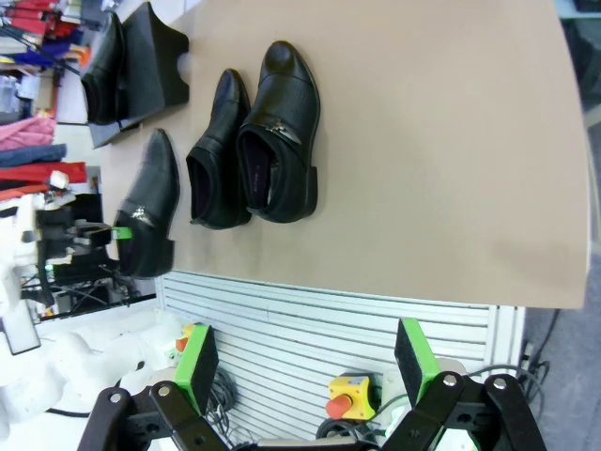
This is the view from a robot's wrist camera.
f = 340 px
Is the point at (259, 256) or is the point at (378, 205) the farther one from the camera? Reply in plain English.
The point at (259, 256), by depth.
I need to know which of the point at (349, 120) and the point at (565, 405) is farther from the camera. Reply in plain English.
The point at (565, 405).
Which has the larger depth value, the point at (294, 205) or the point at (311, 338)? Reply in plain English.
The point at (311, 338), it's more distant.
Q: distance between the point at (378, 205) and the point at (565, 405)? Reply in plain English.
My estimate is 126.5 cm.
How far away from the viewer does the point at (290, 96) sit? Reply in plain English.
Close to 43.5 cm.
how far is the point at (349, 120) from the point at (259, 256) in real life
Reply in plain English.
Around 26.5 cm.
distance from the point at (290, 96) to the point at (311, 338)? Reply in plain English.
Roughly 48.2 cm.
